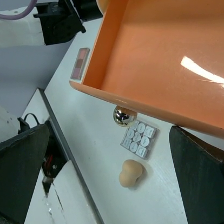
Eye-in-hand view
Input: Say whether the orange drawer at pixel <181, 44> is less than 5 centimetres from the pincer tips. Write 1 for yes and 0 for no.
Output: 0
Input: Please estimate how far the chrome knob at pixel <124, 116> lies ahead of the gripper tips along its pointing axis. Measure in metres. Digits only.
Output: 0.035
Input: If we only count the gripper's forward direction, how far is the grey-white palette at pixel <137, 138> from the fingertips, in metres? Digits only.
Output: 0.138
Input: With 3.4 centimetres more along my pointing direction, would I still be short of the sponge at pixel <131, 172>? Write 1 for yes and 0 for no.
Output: 1
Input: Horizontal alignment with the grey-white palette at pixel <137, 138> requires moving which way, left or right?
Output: right
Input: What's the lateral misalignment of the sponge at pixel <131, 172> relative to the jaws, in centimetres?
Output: right by 3.3
